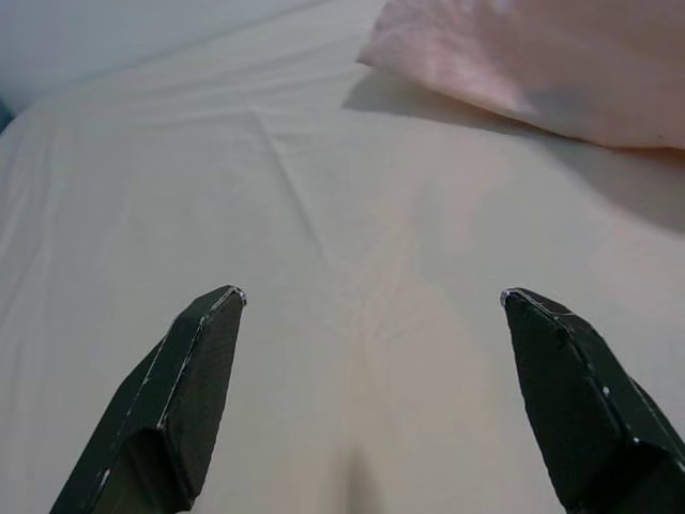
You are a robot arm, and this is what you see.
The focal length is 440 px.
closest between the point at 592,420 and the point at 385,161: the point at 592,420
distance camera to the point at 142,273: 0.39 m
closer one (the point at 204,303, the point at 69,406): the point at 204,303
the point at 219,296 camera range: 0.10 m
